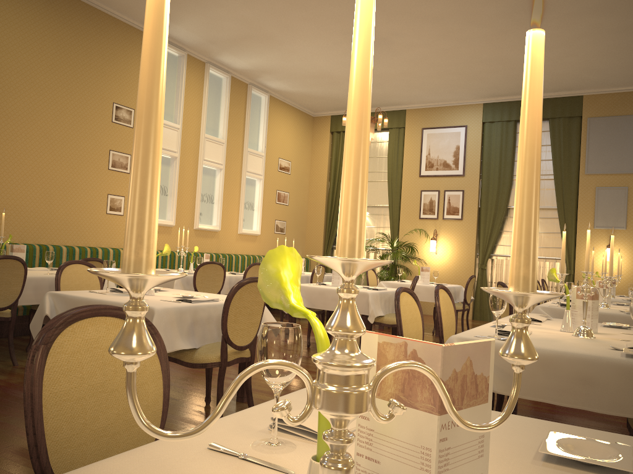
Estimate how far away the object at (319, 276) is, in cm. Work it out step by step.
Endpoints: (318, 265), (318, 284)
Real size ~ 23.0 cm
Size in the image = 284 - 265 = 19 px
Focal length ~ 550 px
Distance = focal length * real size / size in the image = 550 * 23.0 / 19 = 665.8 cm
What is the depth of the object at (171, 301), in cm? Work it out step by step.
Endpoints: (160, 300), (181, 301)
Real size ~ 13.6 cm
Size in the image = sqrt((181 - 160)**2 + (301 - 300)**2) = 21 px
Distance = focal length * real size / size in the image = 550 * 13.6 / 21 = 356.2 cm
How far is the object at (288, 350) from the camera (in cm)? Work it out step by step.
Endpoints: (280, 322), (273, 453)
Real size ~ 24.7 cm
Size in the image = sqrt((280 - 273)**2 + (453 - 322)**2) = 131 px
Distance = focal length * real size / size in the image = 550 * 24.7 / 131 = 103.7 cm
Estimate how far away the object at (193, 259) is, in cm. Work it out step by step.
Endpoints: (196, 245), (190, 272)
Real size ~ 38.5 cm
Size in the image = sqrt((196 - 190)**2 + (272 - 245)**2) = 28 px
Distance = focal length * real size / size in the image = 550 * 38.5 / 28 = 756.2 cm
